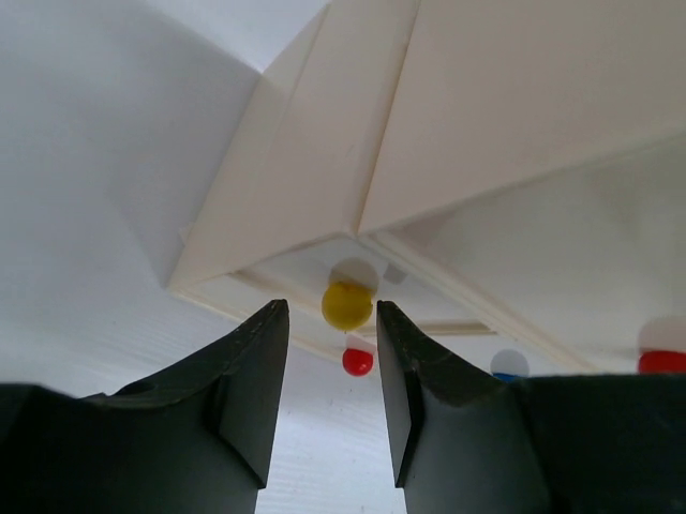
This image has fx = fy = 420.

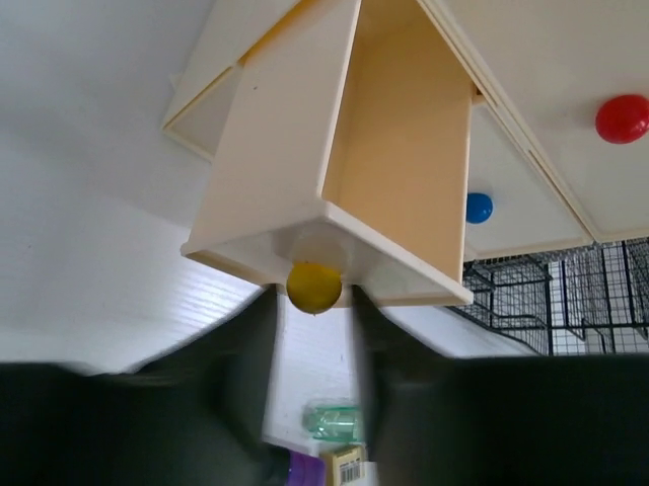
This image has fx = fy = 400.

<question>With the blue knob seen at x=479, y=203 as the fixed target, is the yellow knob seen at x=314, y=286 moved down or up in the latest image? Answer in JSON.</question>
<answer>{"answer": "up"}</answer>
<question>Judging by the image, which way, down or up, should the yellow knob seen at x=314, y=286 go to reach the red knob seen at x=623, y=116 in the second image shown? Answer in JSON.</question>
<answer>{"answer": "up"}</answer>
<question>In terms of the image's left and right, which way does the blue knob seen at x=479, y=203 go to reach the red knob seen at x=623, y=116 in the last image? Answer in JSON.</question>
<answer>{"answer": "right"}</answer>
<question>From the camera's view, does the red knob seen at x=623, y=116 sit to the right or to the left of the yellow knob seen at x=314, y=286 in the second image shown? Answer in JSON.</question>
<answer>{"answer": "right"}</answer>
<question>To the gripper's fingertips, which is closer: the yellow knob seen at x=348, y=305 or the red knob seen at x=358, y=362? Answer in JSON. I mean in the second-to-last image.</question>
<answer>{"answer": "yellow knob"}</answer>
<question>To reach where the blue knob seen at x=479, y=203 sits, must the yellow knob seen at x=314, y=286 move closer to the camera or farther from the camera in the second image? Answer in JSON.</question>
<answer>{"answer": "farther"}</answer>
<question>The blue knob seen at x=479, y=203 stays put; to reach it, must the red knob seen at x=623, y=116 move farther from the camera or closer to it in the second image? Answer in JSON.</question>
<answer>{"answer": "farther"}</answer>
